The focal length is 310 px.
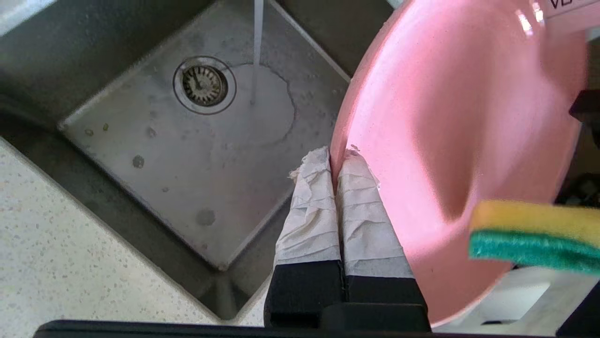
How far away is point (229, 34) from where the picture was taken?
23.79 inches

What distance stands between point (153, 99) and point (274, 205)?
0.296 meters

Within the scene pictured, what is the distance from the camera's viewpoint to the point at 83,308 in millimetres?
302

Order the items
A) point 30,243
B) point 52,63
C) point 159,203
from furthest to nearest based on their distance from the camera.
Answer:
point 159,203 → point 52,63 → point 30,243

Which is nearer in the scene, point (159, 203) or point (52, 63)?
point (52, 63)

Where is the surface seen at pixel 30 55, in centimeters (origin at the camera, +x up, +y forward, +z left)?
(14.3, 37.0, 33.1)

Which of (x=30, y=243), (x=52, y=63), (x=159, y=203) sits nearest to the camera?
(x=30, y=243)

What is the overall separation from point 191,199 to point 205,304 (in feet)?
0.771

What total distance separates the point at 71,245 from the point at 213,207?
26.2cm

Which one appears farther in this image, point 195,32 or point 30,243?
point 195,32

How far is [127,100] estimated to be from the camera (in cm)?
53.6

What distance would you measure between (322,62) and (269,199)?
0.307 metres

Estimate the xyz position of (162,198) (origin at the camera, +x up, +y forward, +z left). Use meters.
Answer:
(-0.046, 0.533, 0.242)

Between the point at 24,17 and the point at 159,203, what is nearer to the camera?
the point at 24,17

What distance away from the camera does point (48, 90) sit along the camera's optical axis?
43.2 cm

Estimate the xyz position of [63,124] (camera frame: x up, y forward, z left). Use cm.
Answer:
(8.0, 49.8, 39.2)

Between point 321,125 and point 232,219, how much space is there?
26.1 centimetres

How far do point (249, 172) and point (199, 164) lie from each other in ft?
0.302

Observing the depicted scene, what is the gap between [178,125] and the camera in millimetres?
557

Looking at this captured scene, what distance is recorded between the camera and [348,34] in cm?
58.1

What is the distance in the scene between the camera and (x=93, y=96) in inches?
20.25

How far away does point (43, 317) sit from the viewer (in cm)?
28.9

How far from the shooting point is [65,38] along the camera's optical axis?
39.3cm
